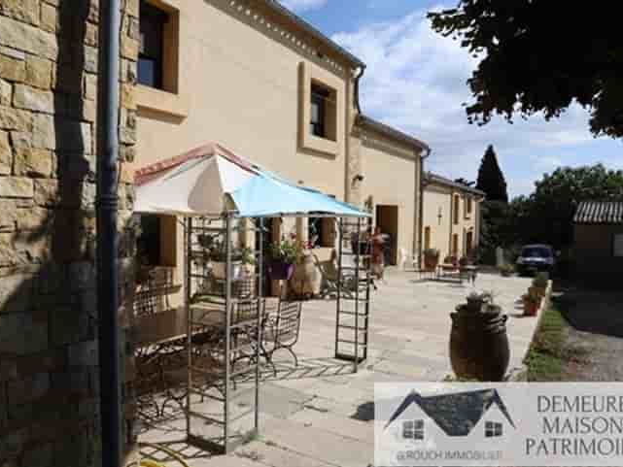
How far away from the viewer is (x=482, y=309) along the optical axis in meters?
4.72

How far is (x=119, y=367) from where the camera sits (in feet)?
9.31

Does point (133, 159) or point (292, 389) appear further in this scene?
point (292, 389)

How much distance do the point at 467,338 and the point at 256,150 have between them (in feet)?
20.7

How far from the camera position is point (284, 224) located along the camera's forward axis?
36.5 feet

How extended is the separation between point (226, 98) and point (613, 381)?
24.5ft

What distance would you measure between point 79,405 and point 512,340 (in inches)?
286

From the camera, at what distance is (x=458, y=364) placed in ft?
15.6

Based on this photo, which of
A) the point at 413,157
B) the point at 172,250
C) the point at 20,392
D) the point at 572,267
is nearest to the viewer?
the point at 20,392

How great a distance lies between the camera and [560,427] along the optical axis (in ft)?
13.0

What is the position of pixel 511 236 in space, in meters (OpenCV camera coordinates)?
(13.02, 0.19, 31.70)

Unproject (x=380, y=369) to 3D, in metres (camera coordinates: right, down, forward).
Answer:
(0.88, 1.74, 6.20)

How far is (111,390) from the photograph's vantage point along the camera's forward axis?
2.75m

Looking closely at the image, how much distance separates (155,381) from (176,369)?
234mm

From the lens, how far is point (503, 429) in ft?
12.4

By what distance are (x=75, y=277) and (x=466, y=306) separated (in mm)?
3584

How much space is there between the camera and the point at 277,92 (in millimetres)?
10357

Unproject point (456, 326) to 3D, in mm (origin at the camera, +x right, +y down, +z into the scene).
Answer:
(1420, 916, 4772)

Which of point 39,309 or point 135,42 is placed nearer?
point 39,309

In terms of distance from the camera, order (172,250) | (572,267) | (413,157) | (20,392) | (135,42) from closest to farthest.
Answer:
1. (20,392)
2. (135,42)
3. (172,250)
4. (413,157)
5. (572,267)

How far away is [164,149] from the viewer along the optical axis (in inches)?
290

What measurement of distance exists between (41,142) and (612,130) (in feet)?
9.94

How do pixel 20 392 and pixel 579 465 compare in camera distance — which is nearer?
pixel 20 392
